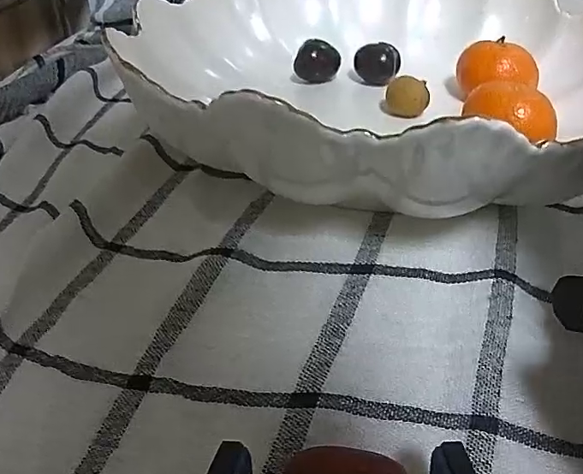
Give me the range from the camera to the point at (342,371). approximately 15.8 centimetres
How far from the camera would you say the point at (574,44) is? approximately 28.2 centimetres
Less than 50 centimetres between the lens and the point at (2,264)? yes
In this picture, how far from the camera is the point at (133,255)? approximately 20.9 centimetres
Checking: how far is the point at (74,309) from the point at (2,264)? approximately 5.7 centimetres
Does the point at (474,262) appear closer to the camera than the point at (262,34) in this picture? yes
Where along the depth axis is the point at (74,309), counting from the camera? approximately 18.7 centimetres
